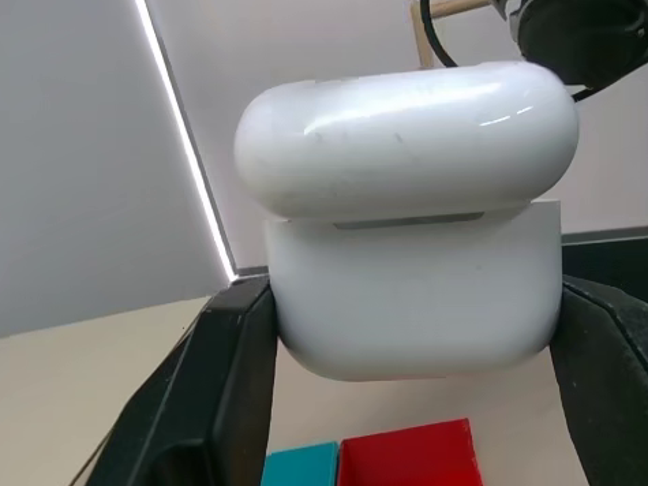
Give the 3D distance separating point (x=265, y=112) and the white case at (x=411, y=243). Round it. 3 centimeters
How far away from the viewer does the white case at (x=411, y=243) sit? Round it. 8 centimeters
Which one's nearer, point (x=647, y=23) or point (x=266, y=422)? Point (x=266, y=422)
